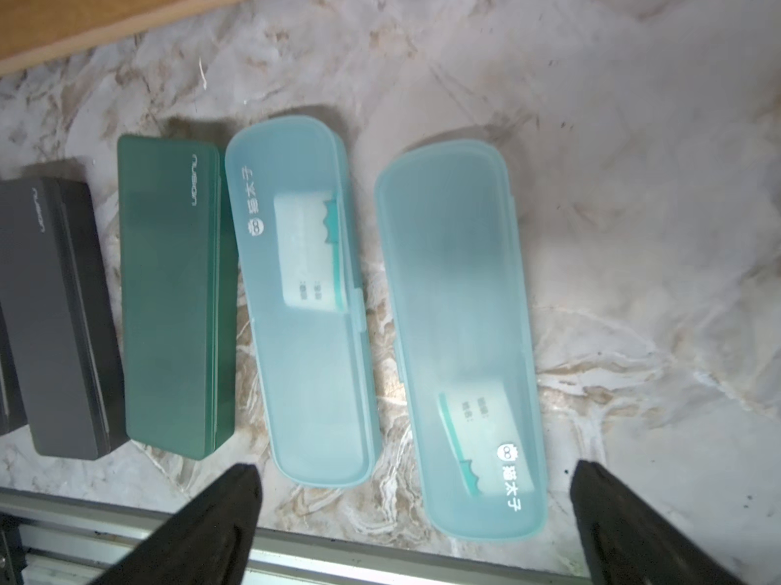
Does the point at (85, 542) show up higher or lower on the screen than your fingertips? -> Lower
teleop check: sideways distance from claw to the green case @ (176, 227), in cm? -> 15.1cm left
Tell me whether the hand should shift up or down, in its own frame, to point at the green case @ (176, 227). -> Up
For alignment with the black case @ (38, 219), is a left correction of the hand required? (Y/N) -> Y
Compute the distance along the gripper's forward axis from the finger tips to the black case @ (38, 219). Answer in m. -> Approximately 0.158m
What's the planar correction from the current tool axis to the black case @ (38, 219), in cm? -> 26.1cm left, then 2.7cm up
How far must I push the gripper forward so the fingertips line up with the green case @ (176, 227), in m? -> Approximately 0.136m
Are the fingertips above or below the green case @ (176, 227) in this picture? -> Below
